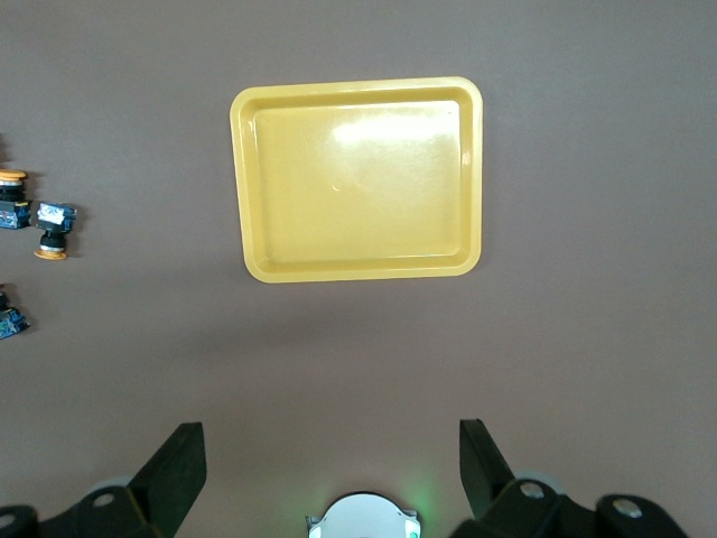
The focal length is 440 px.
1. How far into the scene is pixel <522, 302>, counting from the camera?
642 millimeters from the camera.
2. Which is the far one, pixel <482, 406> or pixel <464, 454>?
Pixel <482, 406> is the farther one.
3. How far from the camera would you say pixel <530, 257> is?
Pixel <530, 257> sits about 626 millimeters away.
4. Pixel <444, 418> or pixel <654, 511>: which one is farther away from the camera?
I think pixel <444, 418>.
